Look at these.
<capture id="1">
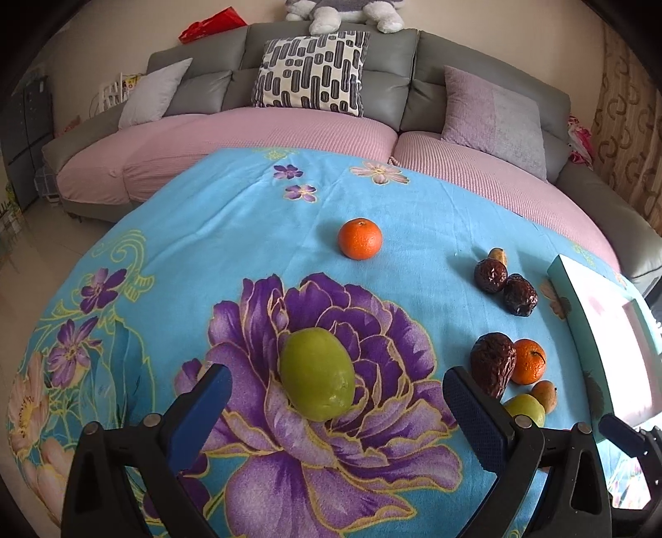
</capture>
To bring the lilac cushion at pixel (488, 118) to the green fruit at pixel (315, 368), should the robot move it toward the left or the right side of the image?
left
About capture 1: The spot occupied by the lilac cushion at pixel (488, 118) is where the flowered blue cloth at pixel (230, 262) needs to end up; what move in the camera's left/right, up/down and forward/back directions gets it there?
right by 56 centimeters; up by 52 centimeters; forward by 36 centimeters
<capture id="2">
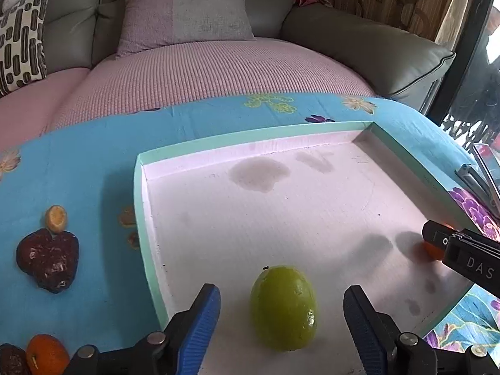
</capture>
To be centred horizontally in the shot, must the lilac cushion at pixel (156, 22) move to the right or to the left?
right
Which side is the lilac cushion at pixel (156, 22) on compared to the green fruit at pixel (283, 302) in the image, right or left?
left
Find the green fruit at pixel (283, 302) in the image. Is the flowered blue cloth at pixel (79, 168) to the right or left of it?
left
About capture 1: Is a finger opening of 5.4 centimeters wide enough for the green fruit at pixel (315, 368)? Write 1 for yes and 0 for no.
1
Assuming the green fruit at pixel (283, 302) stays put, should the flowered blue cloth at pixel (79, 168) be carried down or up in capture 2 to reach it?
down
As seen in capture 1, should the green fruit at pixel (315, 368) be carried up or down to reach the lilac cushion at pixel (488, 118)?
up
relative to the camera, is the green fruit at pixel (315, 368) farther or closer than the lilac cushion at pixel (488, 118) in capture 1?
closer
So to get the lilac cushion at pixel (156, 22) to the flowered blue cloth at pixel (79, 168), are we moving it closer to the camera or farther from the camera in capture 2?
closer
